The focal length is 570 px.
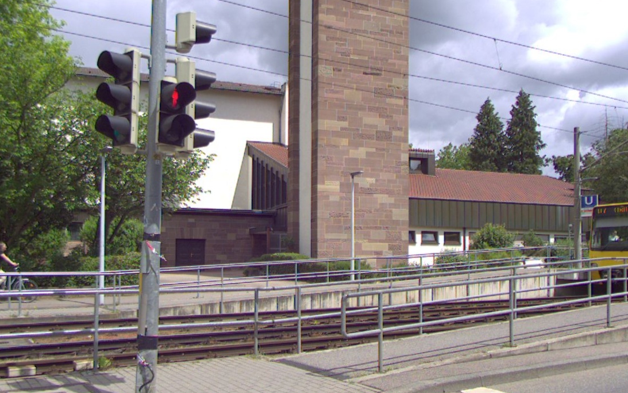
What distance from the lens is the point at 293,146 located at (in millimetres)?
30947

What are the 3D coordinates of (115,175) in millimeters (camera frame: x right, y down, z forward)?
(-6597, -693, 18264)

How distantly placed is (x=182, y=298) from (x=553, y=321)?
9.10 meters

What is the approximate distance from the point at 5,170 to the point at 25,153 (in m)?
2.08

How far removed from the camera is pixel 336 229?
28.0 m

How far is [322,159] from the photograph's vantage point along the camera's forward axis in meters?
27.9

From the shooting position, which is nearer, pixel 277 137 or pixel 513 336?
pixel 513 336

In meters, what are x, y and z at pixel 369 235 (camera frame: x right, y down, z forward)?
(2.69, 1.90, 28.60)

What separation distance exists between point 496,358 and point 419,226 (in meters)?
27.5

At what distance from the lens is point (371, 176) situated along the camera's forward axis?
95.1ft

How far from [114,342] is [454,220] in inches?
1118

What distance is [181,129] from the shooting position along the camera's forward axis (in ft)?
16.2

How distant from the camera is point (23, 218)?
16919 millimetres

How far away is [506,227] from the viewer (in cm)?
3655

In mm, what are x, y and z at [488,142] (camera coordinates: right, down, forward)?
(17296, -5068, 59772)

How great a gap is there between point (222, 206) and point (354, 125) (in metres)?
12.8

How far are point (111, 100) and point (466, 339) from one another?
5651 mm

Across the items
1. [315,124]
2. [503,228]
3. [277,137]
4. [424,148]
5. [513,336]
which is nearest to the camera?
[513,336]

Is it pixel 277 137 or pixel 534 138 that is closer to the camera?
pixel 277 137

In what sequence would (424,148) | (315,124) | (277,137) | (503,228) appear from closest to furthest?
(315,124) < (503,228) < (424,148) < (277,137)

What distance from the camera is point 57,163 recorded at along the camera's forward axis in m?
16.7

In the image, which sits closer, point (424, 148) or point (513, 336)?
point (513, 336)

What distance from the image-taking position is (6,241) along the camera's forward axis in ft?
54.5
